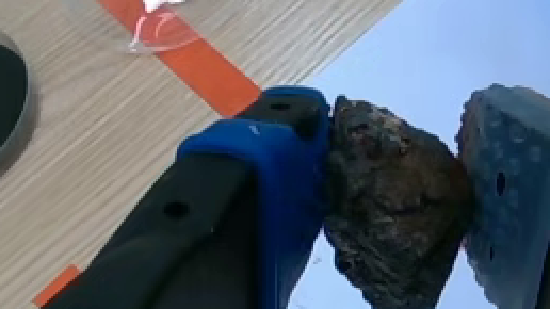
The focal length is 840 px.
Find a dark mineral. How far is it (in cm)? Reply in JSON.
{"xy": [401, 201], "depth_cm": 13.9}
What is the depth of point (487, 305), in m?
0.29
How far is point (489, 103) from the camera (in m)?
0.14
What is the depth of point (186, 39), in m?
0.37
